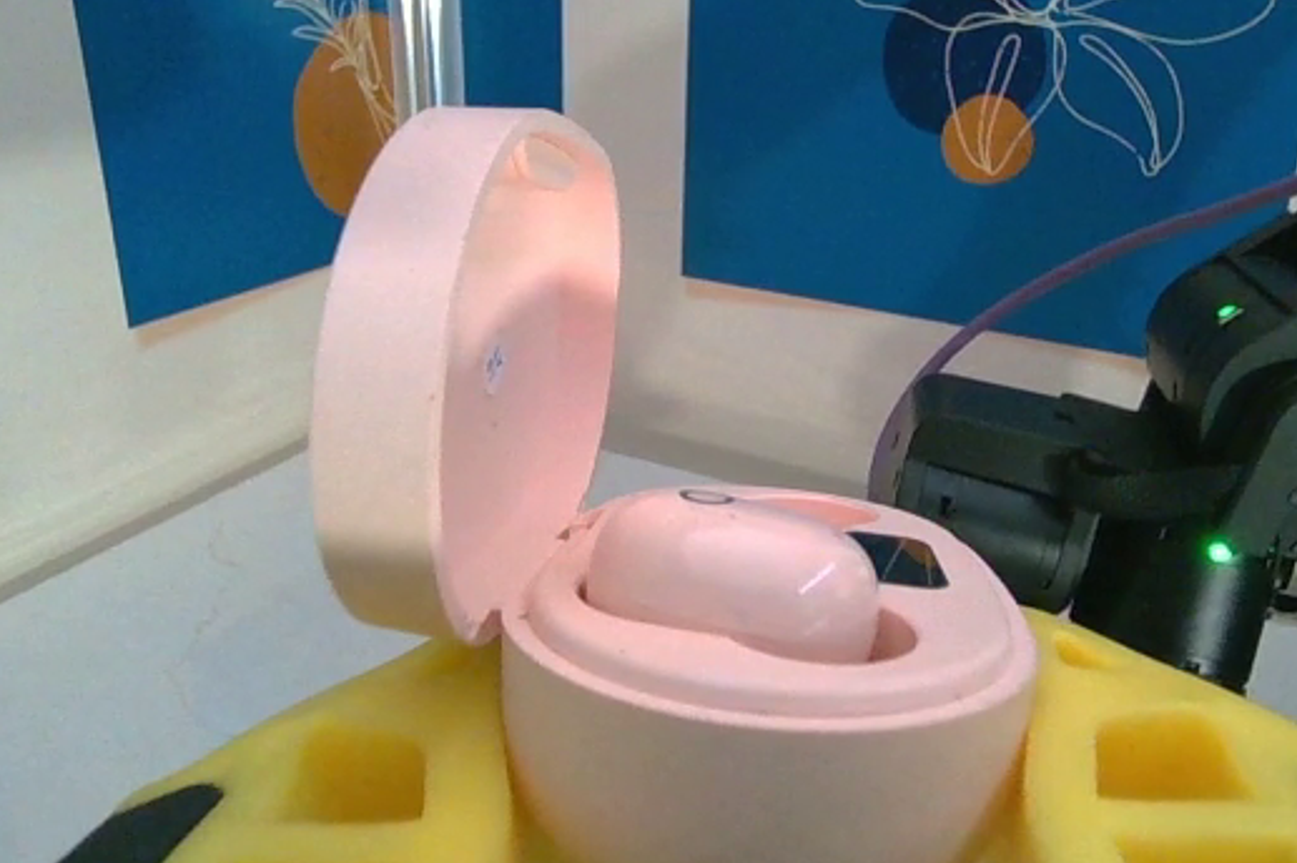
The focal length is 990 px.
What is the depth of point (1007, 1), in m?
0.64
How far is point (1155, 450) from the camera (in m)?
0.30
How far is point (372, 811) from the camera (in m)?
0.07
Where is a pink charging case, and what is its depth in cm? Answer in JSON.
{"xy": [701, 771], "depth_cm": 5.6}
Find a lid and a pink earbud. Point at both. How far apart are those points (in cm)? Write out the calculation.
Lid: at (430, 440), depth ≈ 5.5 cm
Pink earbud: at (708, 560), depth ≈ 6.3 cm
Gap in the image plane ≈ 1.7 cm
Depth gap = 6.3 - 5.5 = 0.8 cm
Straight-line distance = √(gap in the image plane² + depth gap²) = √(1.7² + 0.8²) = 1.9 cm
